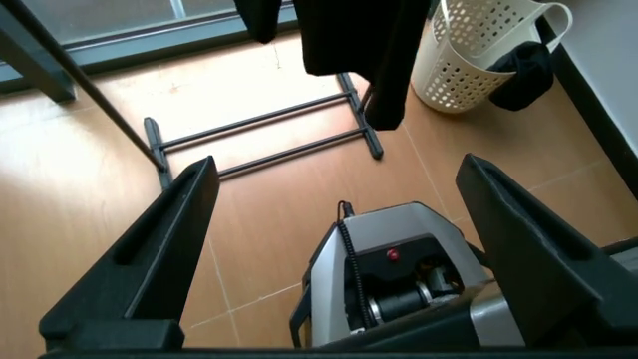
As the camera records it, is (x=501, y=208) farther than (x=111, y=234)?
No

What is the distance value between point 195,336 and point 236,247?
0.309 m

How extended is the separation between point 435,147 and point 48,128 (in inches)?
57.88

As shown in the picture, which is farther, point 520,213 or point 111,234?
point 111,234

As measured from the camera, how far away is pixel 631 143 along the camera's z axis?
1.331 meters

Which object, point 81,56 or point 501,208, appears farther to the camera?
point 81,56

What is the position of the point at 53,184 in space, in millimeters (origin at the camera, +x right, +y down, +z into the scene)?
(-897, 20, 1096)

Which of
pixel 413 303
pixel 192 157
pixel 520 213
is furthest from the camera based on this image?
pixel 192 157

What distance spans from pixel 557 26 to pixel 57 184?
1.873 meters

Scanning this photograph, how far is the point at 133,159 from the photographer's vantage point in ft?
3.785

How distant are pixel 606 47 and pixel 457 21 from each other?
2.107ft

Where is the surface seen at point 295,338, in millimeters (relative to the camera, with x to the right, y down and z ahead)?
(-53, 422, 851)

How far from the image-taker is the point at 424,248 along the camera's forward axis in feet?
3.060

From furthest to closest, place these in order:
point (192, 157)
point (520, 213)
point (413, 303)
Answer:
point (192, 157)
point (413, 303)
point (520, 213)

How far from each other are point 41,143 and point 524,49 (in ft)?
5.600

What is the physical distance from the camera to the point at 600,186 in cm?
136.5

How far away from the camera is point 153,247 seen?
0.159 meters

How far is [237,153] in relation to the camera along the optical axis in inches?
48.24

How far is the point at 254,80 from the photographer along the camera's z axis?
4.396 ft

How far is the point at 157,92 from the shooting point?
4.140ft

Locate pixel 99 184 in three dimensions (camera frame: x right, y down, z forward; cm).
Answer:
(-75.2, 2.0, 111.5)

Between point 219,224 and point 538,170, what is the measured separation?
4.314 ft

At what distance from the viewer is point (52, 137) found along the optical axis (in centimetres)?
115.1
